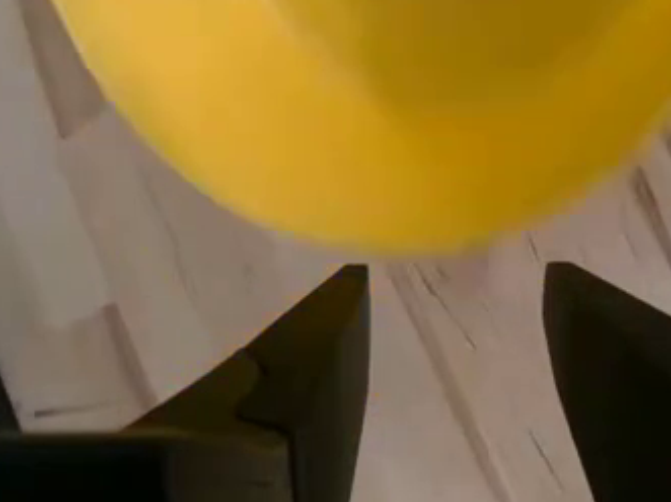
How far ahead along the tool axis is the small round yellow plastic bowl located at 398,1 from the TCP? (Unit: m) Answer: 0.045 m
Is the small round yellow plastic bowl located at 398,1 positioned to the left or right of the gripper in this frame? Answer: left
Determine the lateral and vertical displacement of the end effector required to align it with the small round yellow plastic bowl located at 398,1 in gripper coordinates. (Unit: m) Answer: left by 0.012 m, up by 0.042 m
